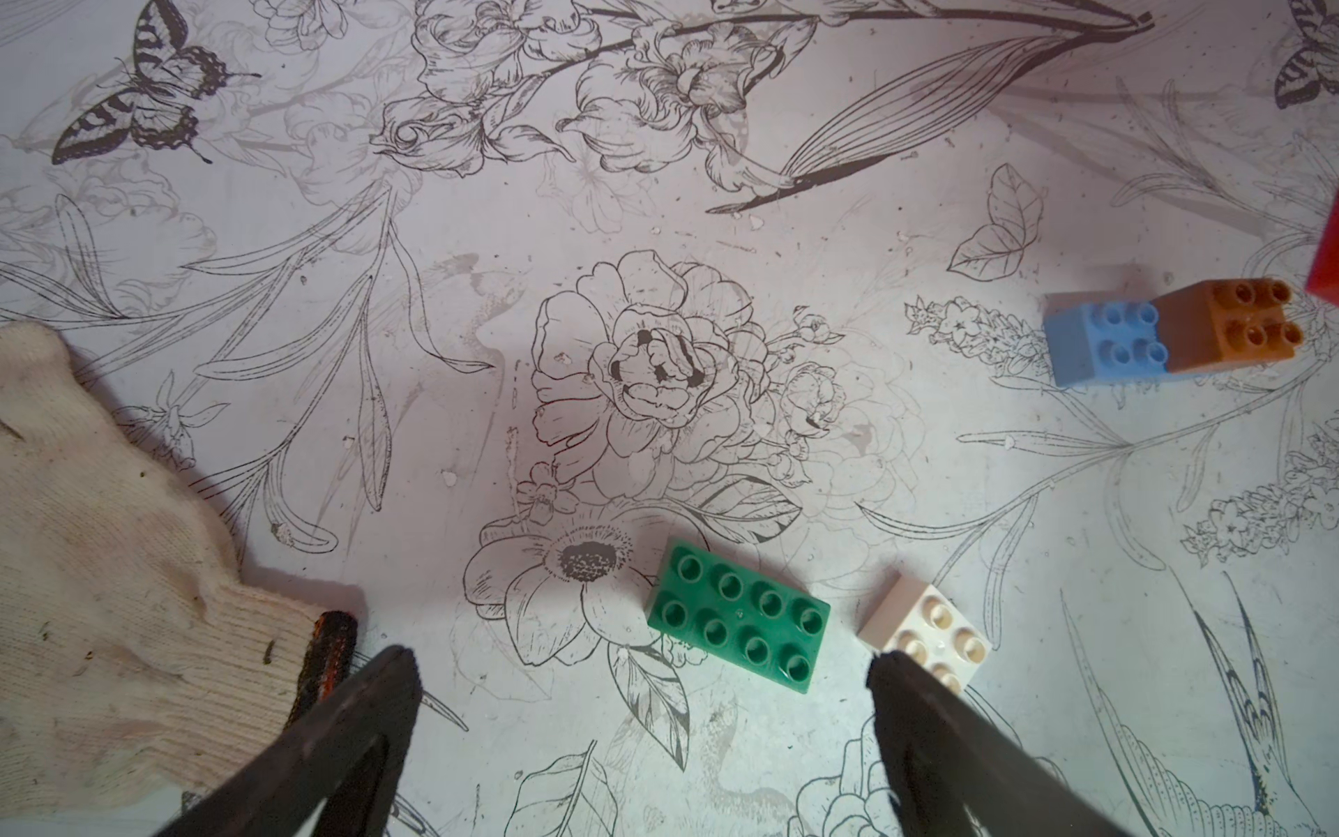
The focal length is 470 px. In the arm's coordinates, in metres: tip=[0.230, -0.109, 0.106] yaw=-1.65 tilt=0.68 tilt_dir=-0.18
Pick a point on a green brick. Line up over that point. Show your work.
Green brick: pixel (722, 608)
Where the gripper would land: (629, 595)
Error right in the picture ≈ 0.034 m
Error up in the picture ≈ -0.002 m
Picture right, in the arm's axes = (cos(yaw), sin(yaw)) = (cos(-1.65), sin(-1.65)) = (-0.079, -0.997)
Picture up, in the arm's axes = (-sin(yaw), cos(yaw)) = (0.997, -0.079)
Move = error right * picture right + error up * picture up = 0.034 * (-0.079, -0.997) + (-0.002) * (0.997, -0.079) = (-0.005, -0.034) m
New position = tip + move = (0.230, -0.109) + (-0.005, -0.034) = (0.225, -0.143) m
Length of the move = sqrt((-0.005)^2 + (-0.034)^2) = 0.034 m
Lined up before the move (within 0.02 m)? 0.034 >= 0.02, so no
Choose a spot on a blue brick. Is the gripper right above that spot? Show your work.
Blue brick: pixel (1104, 344)
Where the gripper would land: (629, 595)
Error right in the picture ≈ 0.205 m
Error up in the picture ≈ 0.098 m
Picture right, in the arm's axes = (cos(yaw), sin(yaw)) = (cos(-1.65), sin(-1.65)) = (-0.079, -0.997)
Picture up, in the arm's axes = (-sin(yaw), cos(yaw)) = (0.997, -0.079)
Move = error right * picture right + error up * picture up = 0.205 * (-0.079, -0.997) + 0.098 * (0.997, -0.079) = (0.082, -0.212) m
New position = tip + move = (0.230, -0.109) + (0.082, -0.212) = (0.312, -0.321) m
Length of the move = sqrt(0.082^2 + (-0.212)^2) = 0.227 m
Lined up (within 0.02 m)? 0.227 >= 0.02, so no
